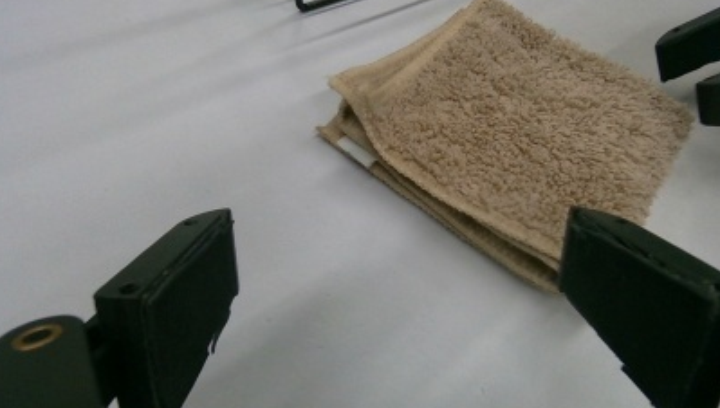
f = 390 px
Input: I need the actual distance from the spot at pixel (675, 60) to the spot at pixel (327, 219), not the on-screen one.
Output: Approx. 191 millimeters.
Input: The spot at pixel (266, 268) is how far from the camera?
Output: Approx. 136 millimeters.
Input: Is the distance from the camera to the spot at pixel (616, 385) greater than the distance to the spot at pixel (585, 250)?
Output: Yep.
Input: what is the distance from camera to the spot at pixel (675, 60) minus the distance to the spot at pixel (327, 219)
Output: Approx. 44 millimeters.
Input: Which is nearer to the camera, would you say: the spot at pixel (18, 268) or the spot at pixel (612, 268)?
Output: The spot at pixel (612, 268).
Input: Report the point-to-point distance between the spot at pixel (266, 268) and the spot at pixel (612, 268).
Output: Approx. 102 millimeters.
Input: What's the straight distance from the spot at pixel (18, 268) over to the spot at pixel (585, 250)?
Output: Approx. 168 millimeters.
